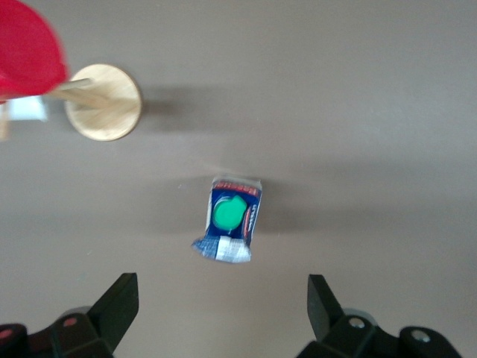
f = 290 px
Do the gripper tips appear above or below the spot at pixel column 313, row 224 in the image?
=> below
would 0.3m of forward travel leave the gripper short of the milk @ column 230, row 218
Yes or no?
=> no
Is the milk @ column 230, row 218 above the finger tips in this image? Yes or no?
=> yes
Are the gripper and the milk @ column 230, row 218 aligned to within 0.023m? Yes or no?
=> yes
